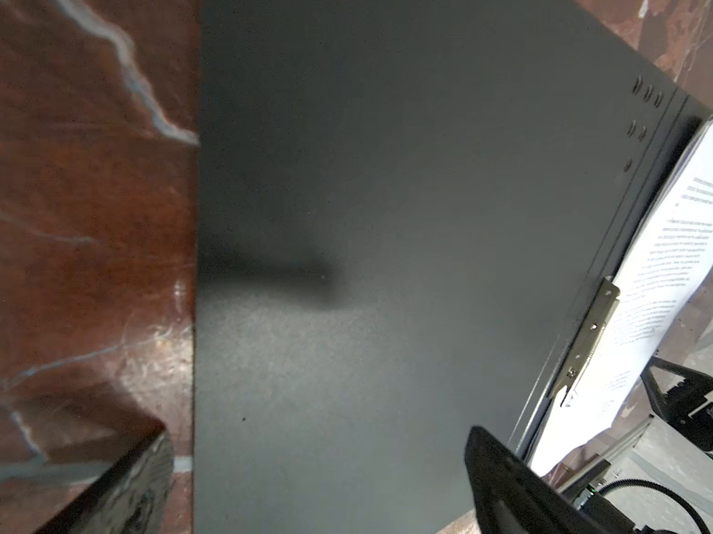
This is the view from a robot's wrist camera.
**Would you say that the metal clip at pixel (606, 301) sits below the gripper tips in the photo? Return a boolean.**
False

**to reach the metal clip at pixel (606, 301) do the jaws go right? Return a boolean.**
True

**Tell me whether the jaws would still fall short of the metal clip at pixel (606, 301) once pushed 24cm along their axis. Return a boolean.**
False

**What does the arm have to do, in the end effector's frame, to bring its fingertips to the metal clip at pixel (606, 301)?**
Right by 20.7cm, down by 3.0cm, forward by 12.3cm

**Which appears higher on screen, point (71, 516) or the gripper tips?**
The gripper tips

